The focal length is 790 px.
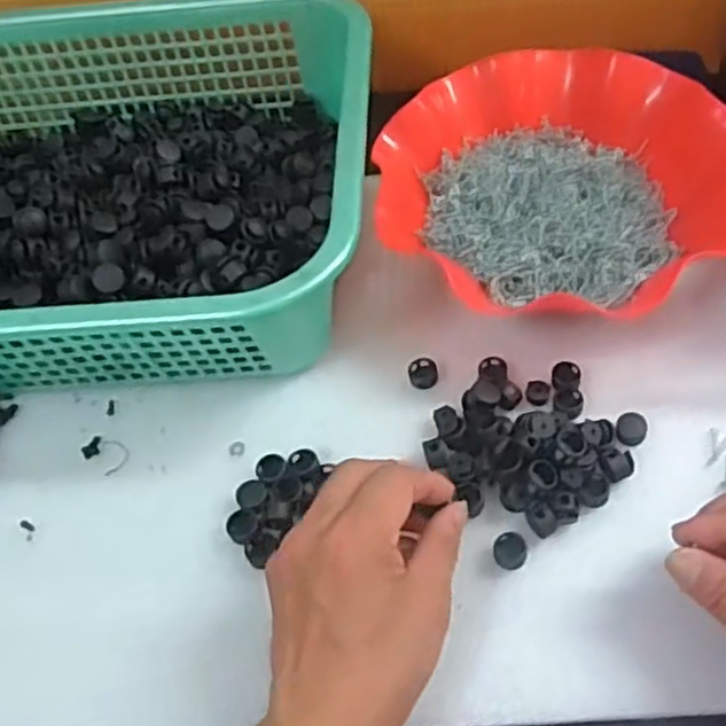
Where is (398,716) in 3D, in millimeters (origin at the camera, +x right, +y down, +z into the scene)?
(17, 146, 325)

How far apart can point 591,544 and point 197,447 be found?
0.229 metres

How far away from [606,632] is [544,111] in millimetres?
352

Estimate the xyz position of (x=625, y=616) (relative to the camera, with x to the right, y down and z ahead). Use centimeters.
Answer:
(13.0, 12.4, 37.1)

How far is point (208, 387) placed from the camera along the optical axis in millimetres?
490

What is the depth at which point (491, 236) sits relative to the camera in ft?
1.596

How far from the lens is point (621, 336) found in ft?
1.505

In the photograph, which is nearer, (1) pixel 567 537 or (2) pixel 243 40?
(1) pixel 567 537

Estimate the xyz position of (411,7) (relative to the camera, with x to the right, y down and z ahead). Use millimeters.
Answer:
(41, -274, 609)

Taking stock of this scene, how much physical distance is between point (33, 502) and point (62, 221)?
0.553 feet

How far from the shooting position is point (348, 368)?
19.09 inches

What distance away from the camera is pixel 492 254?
477 millimetres

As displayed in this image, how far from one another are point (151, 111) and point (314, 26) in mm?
144

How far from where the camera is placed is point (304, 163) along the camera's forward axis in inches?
21.46

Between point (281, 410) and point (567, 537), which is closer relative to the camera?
point (567, 537)

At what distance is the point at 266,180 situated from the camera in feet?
1.778

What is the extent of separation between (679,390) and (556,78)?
9.47 inches

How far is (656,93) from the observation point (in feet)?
1.678

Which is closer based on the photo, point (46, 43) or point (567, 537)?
point (567, 537)

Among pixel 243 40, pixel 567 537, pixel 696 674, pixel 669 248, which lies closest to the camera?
pixel 696 674

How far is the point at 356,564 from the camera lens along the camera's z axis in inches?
12.61

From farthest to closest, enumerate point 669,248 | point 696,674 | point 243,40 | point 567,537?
1. point 243,40
2. point 669,248
3. point 567,537
4. point 696,674

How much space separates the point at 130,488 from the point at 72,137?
307mm
